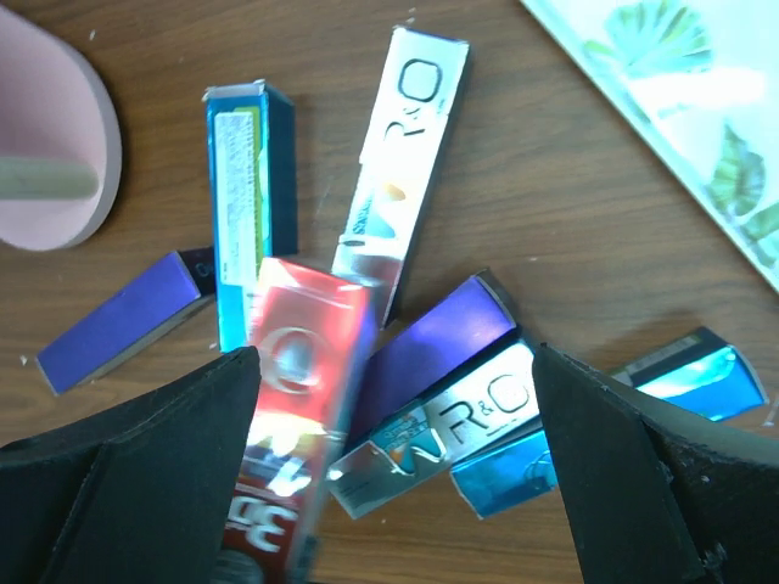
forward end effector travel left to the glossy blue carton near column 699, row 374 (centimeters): 5.7
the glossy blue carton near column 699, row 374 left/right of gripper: right
